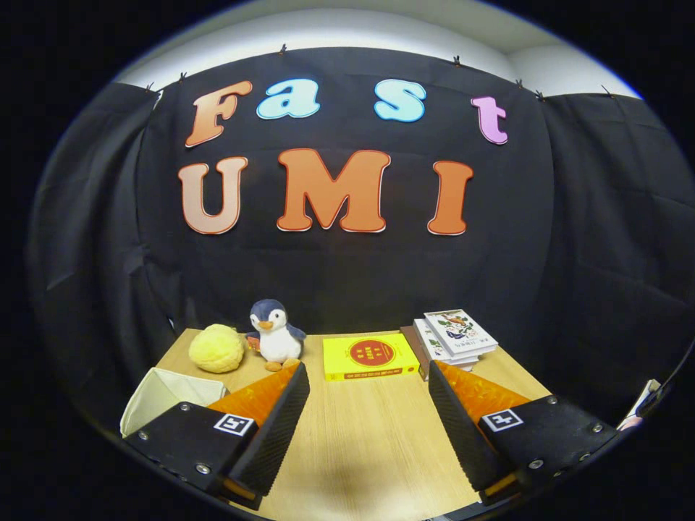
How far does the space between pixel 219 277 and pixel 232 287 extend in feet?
0.240

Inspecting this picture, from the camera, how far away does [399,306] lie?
0.849 metres

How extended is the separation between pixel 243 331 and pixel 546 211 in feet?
4.720

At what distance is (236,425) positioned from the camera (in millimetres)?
62

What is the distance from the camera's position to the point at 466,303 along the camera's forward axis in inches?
33.15

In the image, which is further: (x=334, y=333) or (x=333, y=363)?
(x=334, y=333)

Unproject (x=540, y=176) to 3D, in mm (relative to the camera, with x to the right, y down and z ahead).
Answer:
(787, -416, 685)

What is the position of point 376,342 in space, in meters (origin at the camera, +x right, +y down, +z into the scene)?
(0.084, 0.285, 0.675)

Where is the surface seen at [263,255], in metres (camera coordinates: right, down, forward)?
(-0.302, -0.024, 0.815)

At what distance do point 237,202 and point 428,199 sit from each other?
65.9 centimetres

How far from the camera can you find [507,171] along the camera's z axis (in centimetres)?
69.6

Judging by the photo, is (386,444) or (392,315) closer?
(386,444)

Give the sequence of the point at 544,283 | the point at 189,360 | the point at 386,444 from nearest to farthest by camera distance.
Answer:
the point at 386,444, the point at 189,360, the point at 544,283

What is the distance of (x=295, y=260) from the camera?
2.671 ft

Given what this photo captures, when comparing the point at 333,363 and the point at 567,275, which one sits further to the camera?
the point at 567,275

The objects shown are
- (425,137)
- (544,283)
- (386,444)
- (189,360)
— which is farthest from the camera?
(544,283)

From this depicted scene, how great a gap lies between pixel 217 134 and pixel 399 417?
118.6 cm

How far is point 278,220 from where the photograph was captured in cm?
77.2

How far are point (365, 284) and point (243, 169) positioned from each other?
0.645 m

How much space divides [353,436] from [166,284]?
102.3 centimetres

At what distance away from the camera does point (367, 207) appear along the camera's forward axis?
0.748m

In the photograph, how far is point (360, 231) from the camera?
772mm

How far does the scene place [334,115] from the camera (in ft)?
2.162
